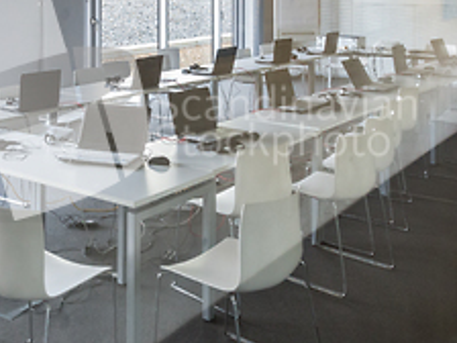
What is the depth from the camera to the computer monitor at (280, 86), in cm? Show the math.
Edge pixels: (277, 69), (283, 106)
Real span parallel to the image plane ≈ 28.2 cm
Span in the image = √((283 − 277)² + (106 − 69)²) = 37 px
Focal length ≈ 670 px
Depth = focal length × real span ÷ span in the image = 670 × 28.2 ÷ 37 = 510.6 cm
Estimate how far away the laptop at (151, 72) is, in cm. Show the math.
Edge pixels: (149, 55), (149, 89)
Real span parallel to the image plane ≈ 30.3 cm
Span in the image = 89 − 55 = 34 px
Depth = focal length × real span ÷ span in the image = 670 × 30.3 ÷ 34 = 597.1 cm
